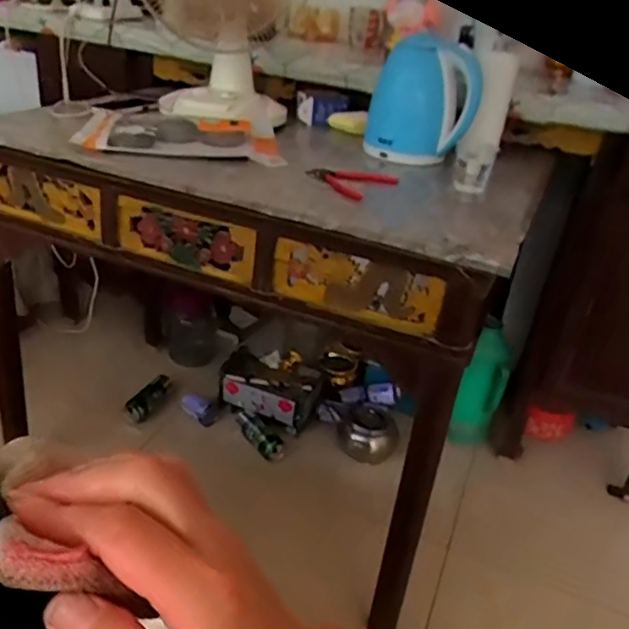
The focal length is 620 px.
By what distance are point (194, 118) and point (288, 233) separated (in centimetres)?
36.7

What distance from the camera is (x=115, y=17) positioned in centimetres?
147.1

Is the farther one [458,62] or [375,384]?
[375,384]

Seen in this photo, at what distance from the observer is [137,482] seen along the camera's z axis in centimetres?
22.8

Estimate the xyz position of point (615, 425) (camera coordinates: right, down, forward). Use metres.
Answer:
(0.870, 0.321, 1.794)

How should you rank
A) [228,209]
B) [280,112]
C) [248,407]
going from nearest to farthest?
[228,209], [280,112], [248,407]

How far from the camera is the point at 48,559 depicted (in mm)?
198

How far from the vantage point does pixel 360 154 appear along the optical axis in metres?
1.25

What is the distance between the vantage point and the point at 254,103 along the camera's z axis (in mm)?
1231

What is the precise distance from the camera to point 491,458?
1854 mm

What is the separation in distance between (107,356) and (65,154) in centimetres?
107.5

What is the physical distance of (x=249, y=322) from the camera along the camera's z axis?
2.10 meters

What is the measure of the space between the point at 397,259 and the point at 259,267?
227 mm

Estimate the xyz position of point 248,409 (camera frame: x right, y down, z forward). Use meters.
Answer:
(-0.189, 0.274, 1.790)

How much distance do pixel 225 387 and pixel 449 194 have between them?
888 millimetres

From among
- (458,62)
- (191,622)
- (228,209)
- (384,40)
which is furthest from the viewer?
(384,40)

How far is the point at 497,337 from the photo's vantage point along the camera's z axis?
1742 millimetres

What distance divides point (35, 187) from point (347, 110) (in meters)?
0.65

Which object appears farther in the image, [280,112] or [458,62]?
[280,112]

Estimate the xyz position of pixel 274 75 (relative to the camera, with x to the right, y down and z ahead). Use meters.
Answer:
(-0.092, -0.548, 1.425)

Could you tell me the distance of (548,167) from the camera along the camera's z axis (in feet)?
4.50

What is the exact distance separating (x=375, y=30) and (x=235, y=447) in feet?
3.75

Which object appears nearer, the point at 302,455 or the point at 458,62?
the point at 458,62
